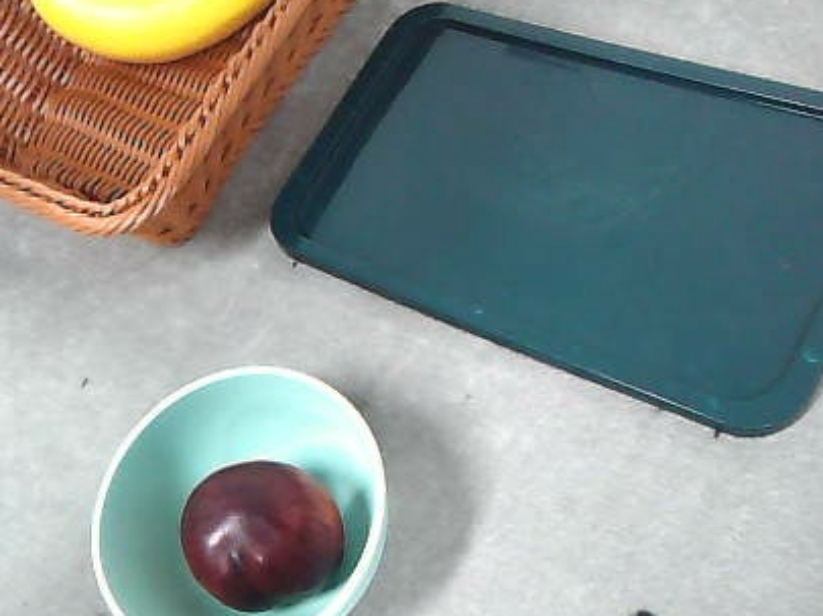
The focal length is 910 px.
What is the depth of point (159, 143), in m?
0.505
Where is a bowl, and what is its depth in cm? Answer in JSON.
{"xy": [143, 478], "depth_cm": 38.1}
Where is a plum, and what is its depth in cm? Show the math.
Pixel: (263, 533)
Edge pixels: (185, 559), (337, 508)
Size in the image = √((337 - 185)² + (559 - 508)²) = 160 px
Real size ≈ 6.2 cm
Depth = focal length · real size / size in the image = 910 · 6.2 / 160 = 35.3 cm
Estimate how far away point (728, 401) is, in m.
0.365
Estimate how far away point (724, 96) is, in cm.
42.3
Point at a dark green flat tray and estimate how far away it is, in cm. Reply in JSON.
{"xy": [600, 204], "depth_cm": 41.9}
